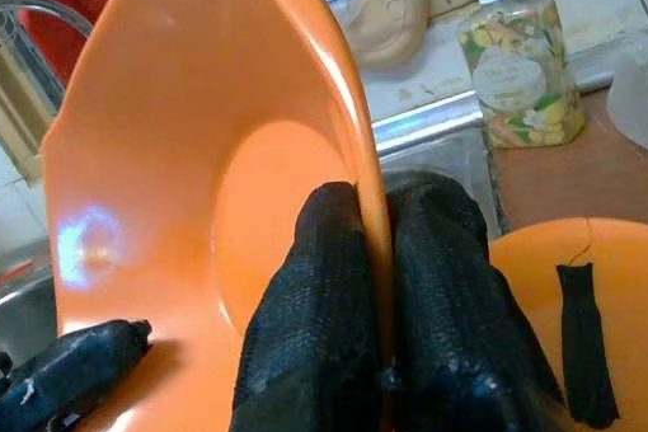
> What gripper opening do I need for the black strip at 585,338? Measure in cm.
1.8
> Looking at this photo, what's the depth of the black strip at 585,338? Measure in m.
0.237
